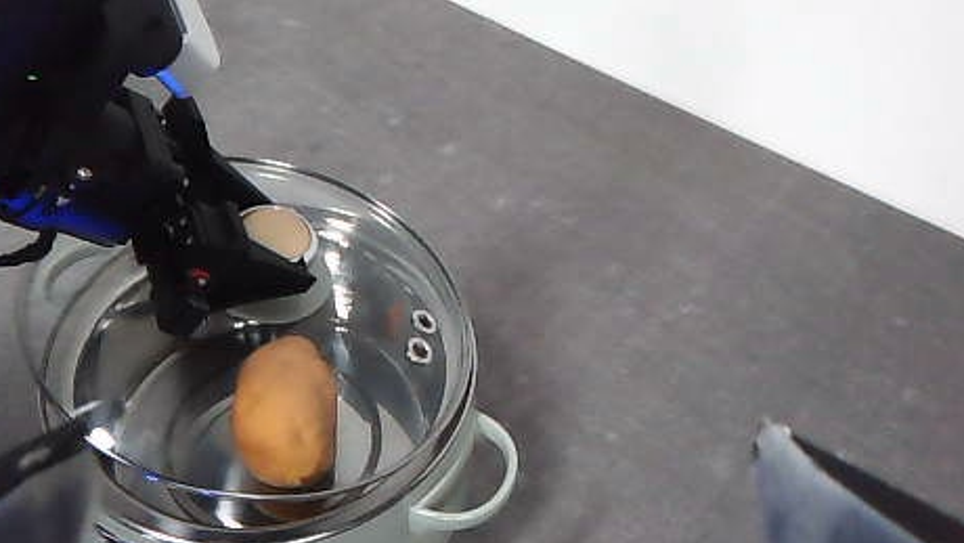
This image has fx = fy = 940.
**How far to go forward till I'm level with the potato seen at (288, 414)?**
Roughly 350 millimeters

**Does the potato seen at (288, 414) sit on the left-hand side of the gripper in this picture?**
Yes

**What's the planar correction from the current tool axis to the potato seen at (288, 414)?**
78 millimeters to the left, 199 millimeters down

